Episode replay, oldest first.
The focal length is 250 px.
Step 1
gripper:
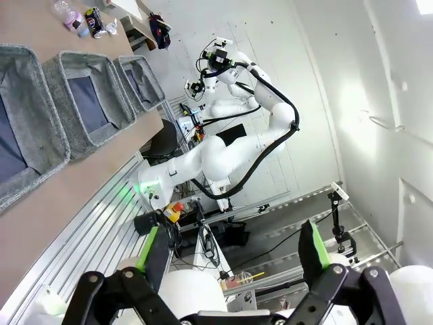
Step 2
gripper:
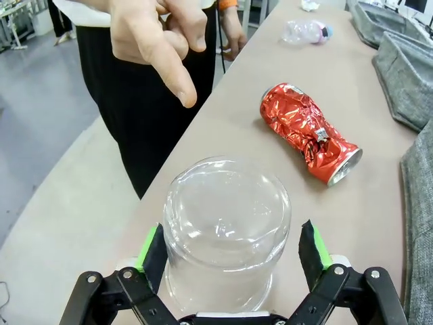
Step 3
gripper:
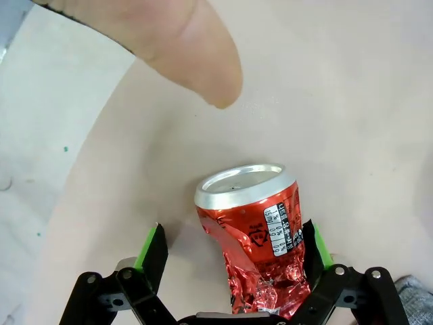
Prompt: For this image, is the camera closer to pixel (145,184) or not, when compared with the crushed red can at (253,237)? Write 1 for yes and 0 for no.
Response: 0

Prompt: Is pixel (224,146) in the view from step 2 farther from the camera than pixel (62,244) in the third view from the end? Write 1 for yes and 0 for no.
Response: 0

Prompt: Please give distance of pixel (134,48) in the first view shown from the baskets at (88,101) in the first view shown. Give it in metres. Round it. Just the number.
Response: 3.0

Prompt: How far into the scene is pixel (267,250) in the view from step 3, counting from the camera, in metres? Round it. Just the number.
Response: 0.1

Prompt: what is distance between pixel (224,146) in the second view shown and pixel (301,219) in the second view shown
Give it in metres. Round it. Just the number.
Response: 0.1

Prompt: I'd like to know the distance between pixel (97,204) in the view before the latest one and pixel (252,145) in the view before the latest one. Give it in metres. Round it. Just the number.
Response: 1.2

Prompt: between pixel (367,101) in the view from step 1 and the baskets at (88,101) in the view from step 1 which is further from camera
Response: pixel (367,101) in the view from step 1

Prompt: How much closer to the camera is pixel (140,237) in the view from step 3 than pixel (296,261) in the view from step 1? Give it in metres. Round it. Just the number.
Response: 2.9

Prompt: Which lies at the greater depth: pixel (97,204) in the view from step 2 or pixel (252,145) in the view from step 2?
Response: pixel (97,204) in the view from step 2

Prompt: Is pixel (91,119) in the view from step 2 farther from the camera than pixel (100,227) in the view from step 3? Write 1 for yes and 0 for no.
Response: 1

